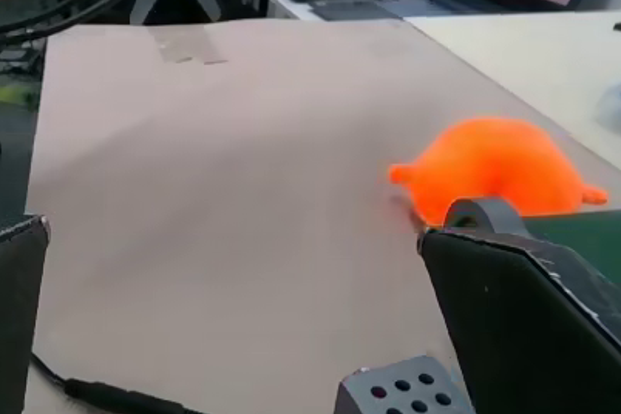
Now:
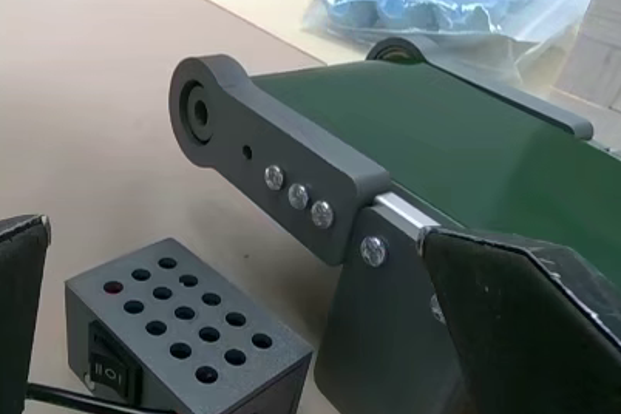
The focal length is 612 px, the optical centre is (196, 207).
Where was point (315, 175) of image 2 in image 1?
hidden
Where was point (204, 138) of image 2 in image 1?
hidden
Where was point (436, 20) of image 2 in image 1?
out of view
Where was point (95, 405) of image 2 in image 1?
out of view
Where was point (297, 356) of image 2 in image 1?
out of view
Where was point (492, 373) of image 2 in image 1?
on the gripper
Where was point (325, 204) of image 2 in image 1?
hidden
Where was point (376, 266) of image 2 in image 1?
out of view
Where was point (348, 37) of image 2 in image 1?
out of view
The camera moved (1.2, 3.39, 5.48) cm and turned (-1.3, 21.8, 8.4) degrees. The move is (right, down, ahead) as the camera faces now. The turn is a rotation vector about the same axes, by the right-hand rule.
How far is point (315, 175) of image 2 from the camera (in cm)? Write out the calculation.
In image 1: hidden, so can't triangulate
Depth ≈ 16.3 cm
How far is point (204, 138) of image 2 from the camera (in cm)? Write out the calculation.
In image 1: hidden, so can't triangulate
Depth ≈ 20.7 cm
